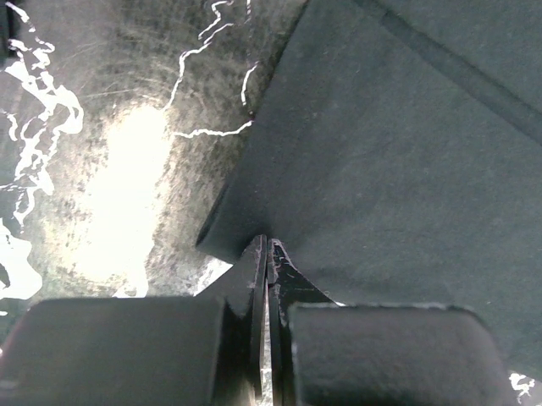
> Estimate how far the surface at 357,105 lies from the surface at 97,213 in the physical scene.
12.3 cm
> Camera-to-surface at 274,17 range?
12.9 cm
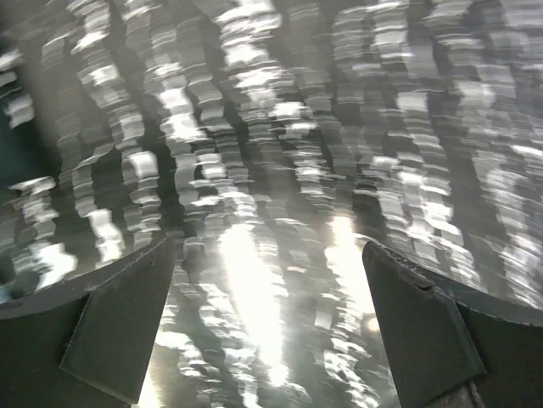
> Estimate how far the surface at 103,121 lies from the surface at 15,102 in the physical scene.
8.0 cm
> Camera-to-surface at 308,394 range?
39.6 cm
